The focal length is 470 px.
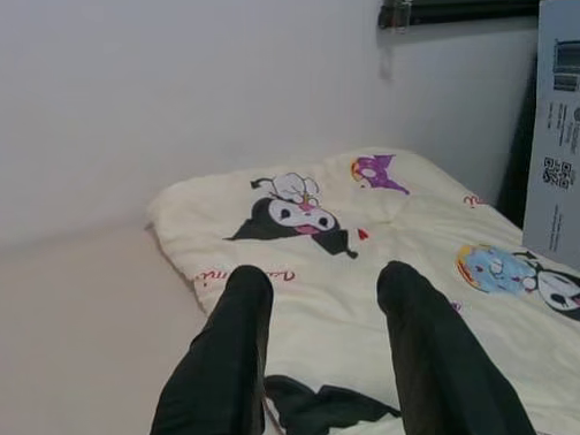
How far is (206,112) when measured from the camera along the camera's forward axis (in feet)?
2.820

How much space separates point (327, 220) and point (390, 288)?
2.415ft

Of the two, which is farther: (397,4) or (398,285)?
(397,4)

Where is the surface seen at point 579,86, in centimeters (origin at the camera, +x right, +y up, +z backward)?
(13.0, 5.9, -20.8)

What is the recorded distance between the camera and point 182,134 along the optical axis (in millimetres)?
857

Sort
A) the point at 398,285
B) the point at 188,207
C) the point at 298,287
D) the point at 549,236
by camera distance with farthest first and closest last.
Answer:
the point at 188,207 > the point at 298,287 > the point at 549,236 > the point at 398,285

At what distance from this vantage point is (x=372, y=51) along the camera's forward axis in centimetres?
95.8

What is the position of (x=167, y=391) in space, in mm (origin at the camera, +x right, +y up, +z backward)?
(-18, -25, -68)

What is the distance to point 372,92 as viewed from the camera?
1004 mm

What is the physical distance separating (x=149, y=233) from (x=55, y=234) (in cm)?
16.0

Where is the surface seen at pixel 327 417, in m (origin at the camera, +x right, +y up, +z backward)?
(0.039, -0.208, -0.492)

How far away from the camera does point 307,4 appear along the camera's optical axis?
856 mm

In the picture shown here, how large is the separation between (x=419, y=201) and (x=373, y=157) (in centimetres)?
14.5

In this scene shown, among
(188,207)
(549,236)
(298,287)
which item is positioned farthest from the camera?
(188,207)

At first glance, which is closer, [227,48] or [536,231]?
[536,231]

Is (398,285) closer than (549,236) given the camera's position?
Yes

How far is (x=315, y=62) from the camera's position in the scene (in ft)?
2.999

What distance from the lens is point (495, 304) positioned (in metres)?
0.675

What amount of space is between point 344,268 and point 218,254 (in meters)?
0.197

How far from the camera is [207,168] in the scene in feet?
2.985

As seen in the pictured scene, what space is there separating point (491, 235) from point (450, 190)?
144mm

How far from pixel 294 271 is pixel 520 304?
33.1cm

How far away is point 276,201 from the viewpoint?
2.798 ft
